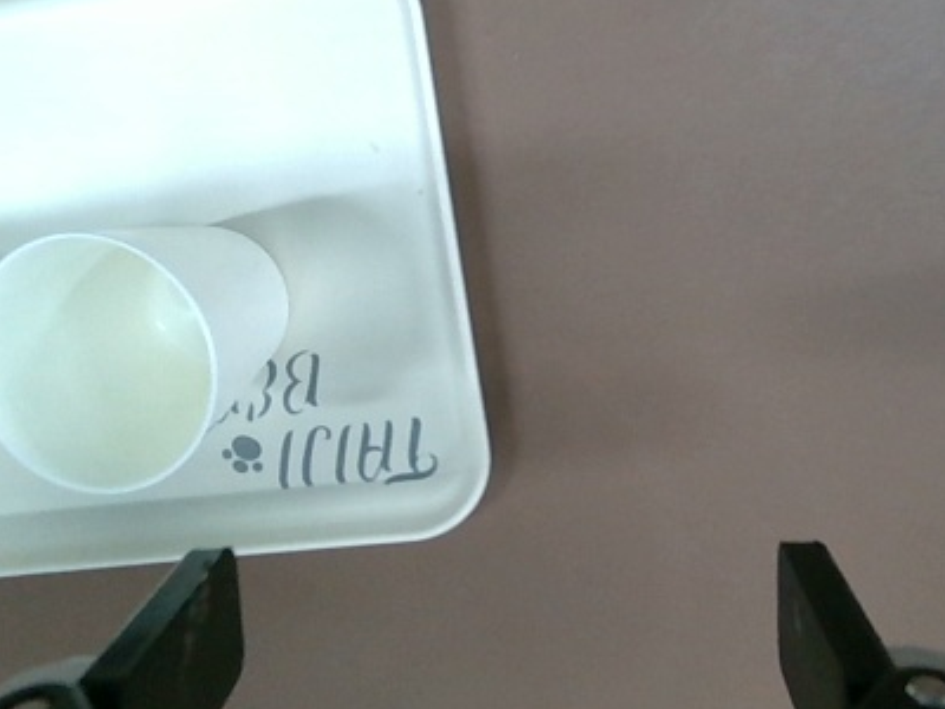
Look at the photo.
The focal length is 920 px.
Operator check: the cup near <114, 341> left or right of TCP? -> Left.
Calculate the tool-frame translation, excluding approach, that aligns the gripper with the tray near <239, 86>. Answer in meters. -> Left 0.105 meters and up 0.090 meters.
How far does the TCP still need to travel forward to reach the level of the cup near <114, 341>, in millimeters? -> Approx. 156 millimeters.
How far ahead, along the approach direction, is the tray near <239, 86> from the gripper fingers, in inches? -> Approx. 6.9 inches.
